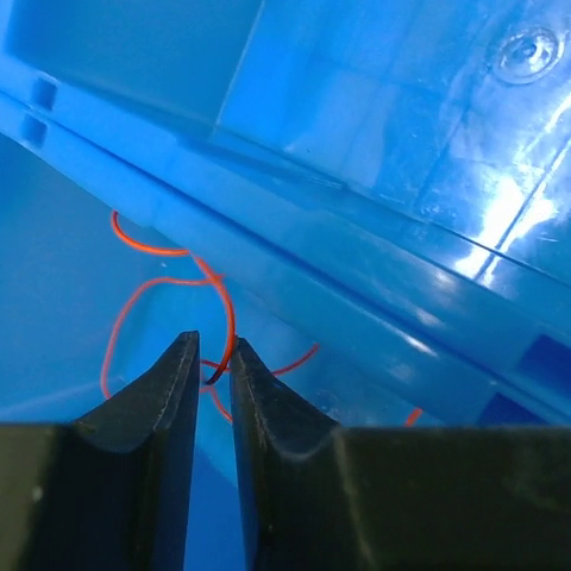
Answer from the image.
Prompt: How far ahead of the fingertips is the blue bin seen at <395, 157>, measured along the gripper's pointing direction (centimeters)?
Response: Roughly 7.3 cm.

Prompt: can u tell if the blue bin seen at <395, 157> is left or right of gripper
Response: Right.

